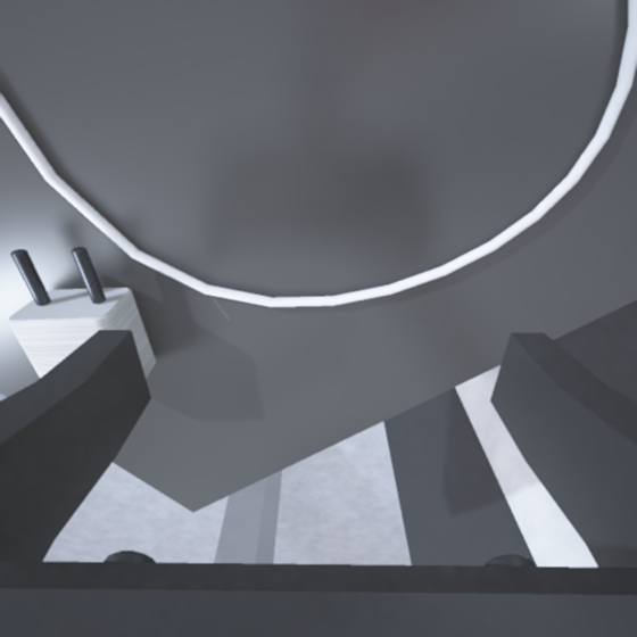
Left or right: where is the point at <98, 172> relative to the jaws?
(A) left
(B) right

A

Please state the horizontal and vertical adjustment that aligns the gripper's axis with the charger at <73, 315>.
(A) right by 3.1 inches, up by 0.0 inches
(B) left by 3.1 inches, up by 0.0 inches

B

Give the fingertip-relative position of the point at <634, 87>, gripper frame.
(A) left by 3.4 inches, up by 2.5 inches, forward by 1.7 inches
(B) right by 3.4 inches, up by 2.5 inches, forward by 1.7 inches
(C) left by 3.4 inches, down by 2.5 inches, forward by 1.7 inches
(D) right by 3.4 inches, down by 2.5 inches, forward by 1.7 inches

B

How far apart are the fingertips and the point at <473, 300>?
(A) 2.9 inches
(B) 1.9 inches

A

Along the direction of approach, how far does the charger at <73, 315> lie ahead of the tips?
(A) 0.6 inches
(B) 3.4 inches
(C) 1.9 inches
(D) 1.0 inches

D

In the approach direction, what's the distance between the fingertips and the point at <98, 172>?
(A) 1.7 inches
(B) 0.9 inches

A

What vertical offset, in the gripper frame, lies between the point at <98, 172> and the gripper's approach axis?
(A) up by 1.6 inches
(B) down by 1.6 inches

A

